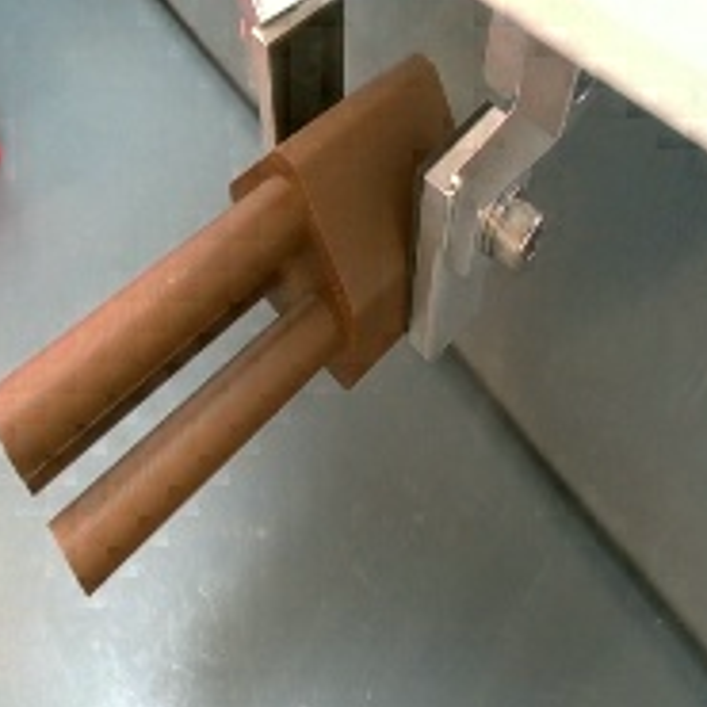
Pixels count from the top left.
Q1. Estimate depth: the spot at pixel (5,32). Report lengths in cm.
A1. 32.2 cm.

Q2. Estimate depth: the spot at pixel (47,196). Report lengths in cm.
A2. 26.5 cm.

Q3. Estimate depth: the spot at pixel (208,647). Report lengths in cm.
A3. 17.9 cm.

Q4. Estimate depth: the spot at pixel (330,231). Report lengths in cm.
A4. 11.2 cm.

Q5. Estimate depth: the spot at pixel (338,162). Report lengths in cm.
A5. 11.3 cm.

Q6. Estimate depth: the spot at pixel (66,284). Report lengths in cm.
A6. 24.2 cm.

